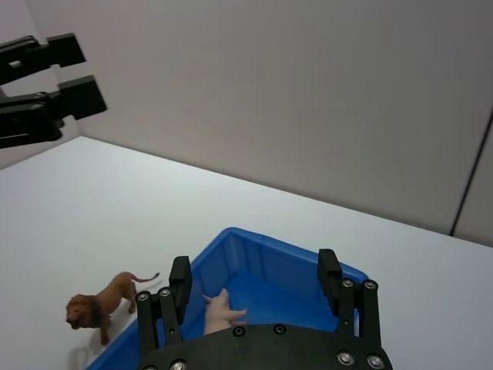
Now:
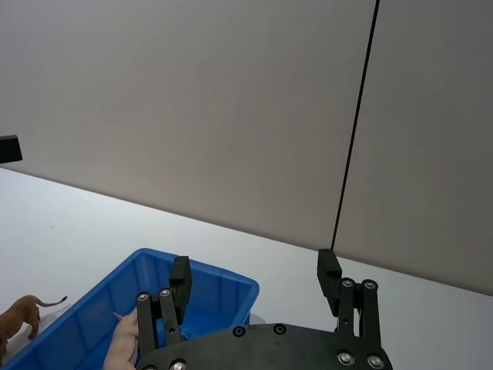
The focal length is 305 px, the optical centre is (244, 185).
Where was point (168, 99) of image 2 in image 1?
[250, 57]
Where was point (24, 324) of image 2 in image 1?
[122, 299]
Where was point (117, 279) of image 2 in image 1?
[206, 261]
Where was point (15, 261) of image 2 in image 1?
[113, 233]
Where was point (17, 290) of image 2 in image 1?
[115, 264]
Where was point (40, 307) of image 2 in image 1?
[136, 283]
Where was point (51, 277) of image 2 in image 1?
[144, 250]
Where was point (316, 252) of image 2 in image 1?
[432, 233]
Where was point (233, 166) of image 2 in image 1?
[328, 131]
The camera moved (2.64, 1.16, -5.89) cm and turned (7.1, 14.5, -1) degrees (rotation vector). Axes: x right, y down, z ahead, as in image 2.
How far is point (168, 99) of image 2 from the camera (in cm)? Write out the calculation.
Match in image 1: (250, 57)
Lens distortion: small
With the camera's turn undone = (250, 57) rotated by (-7.1, -14.5, 1) degrees = (175, 96)
Shift in x = 175 - 168 = 7 px, too small to triangulate
Depth by eye ≈ 53.4 cm
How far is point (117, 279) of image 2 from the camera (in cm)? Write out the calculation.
Match in image 1: (206, 261)
Lens distortion: small
With the camera's turn undone = (206, 261) rotated by (-7.1, -14.5, 1) degrees = (118, 308)
Shift in y = 308 - 279 = 29 px
Pixels from centre = 308 - 185 = 123 px
Depth = (focal length · move down - pixels from centre · move ahead) / shift = (305 · 1.16 - 123 · (-5.89)) / 29 = (353.8 - (-724.47)) / 29 = 1078.27 / 29 = 37.2 cm
